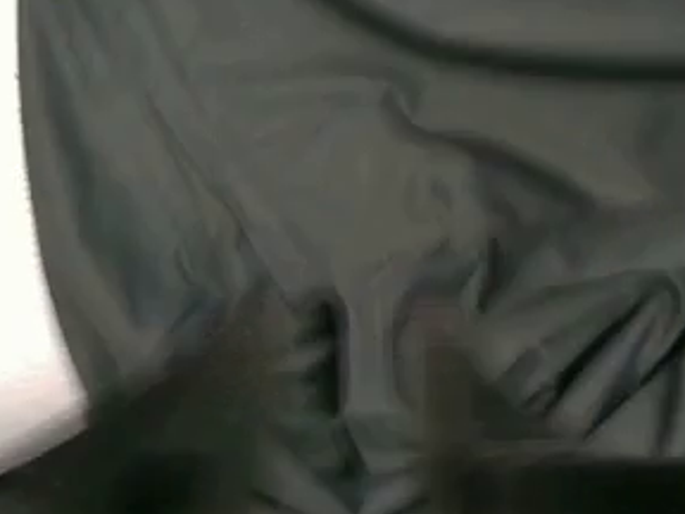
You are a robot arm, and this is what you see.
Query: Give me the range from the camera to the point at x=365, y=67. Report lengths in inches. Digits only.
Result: 14.5
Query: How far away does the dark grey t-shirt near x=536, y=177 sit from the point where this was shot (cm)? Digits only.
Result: 37.3
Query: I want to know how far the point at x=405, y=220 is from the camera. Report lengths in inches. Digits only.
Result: 14.1
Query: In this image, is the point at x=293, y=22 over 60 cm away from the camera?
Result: No.
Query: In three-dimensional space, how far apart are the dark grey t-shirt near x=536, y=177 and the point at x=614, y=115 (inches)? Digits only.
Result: 1.8
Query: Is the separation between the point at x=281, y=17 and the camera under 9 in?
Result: No.
